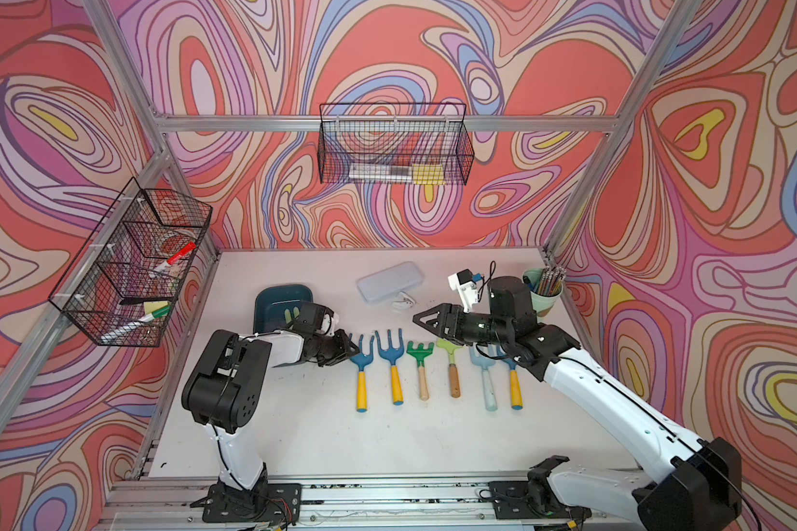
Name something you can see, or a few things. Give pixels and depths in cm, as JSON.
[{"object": "green rake wooden handle", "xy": [420, 353], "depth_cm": 97.2}, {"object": "blue rake yellow handle", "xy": [391, 354], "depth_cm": 97.4}, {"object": "green pencil cup", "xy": [533, 273], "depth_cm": 98.7}, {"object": "coloured pencils bunch", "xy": [551, 276], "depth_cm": 91.6}, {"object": "white pencil case", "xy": [391, 280], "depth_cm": 112.1}]
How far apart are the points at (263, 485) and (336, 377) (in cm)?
31.8
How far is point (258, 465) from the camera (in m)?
0.652
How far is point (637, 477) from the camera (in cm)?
50.9
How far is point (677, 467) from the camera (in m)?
0.403
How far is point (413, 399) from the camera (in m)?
0.902
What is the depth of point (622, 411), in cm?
45.9
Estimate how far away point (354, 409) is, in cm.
87.4
